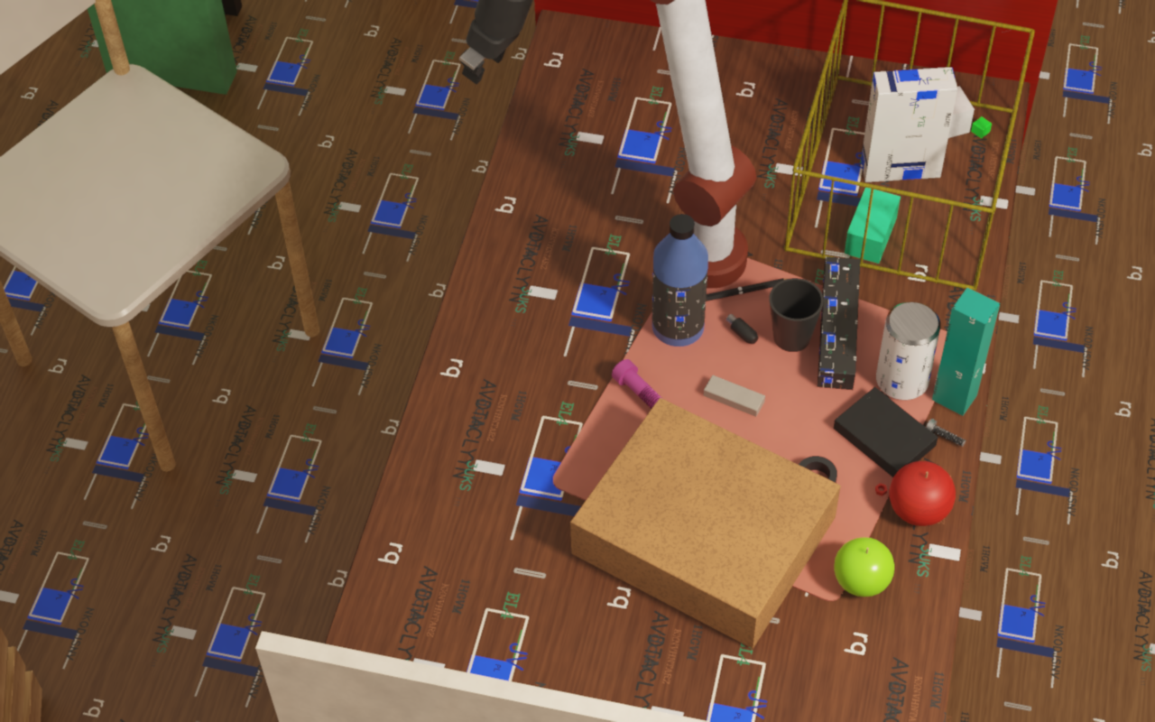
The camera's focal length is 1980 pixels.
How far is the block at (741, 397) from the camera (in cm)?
249.2
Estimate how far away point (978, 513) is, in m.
3.463
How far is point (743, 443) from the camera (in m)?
2.339
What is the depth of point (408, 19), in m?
4.212
